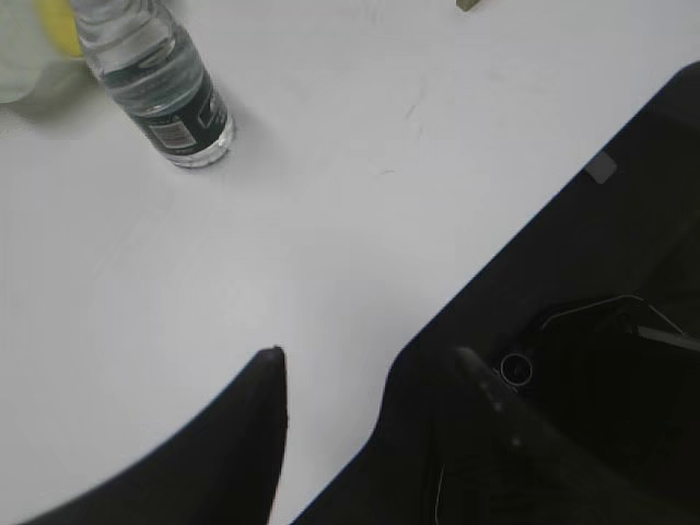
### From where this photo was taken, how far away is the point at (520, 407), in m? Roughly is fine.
0.09

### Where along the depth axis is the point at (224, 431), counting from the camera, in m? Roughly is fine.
0.08

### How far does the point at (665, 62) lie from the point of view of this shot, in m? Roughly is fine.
0.40

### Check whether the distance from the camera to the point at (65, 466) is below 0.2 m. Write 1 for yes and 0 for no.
0

